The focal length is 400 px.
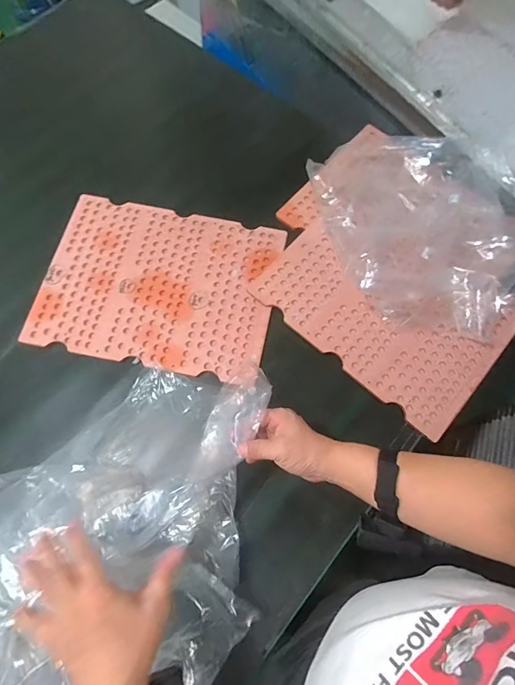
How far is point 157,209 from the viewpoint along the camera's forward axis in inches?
28.28

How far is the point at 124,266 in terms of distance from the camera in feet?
2.221

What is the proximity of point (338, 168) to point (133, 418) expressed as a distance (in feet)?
1.923

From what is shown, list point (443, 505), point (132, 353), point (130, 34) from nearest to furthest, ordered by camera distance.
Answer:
point (443, 505), point (132, 353), point (130, 34)

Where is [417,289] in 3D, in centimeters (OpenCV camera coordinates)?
(25.7, -8.4, 63.1)

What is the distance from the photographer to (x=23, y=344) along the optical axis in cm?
62.6

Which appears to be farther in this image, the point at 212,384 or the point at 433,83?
the point at 433,83

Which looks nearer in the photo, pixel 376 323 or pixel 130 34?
pixel 376 323

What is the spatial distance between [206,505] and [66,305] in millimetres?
386

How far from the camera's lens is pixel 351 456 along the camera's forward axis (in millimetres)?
449

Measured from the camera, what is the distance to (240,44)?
3.223 ft

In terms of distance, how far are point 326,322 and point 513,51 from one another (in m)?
0.754

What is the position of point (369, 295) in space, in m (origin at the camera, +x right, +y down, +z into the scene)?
(0.183, -0.075, 0.640)

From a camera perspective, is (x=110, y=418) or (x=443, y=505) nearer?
(x=443, y=505)

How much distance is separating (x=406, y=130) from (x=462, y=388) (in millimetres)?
505

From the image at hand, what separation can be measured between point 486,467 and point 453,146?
1.897ft

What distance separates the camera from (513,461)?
30.41 inches

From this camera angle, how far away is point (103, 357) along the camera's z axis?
0.622m

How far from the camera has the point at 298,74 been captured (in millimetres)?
921

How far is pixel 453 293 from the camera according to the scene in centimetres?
61.3

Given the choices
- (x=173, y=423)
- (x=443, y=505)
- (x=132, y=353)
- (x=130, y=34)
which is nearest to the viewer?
(x=443, y=505)

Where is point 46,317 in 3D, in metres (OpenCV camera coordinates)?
(-0.334, -0.038, 0.644)

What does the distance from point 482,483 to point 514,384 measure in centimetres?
108.0
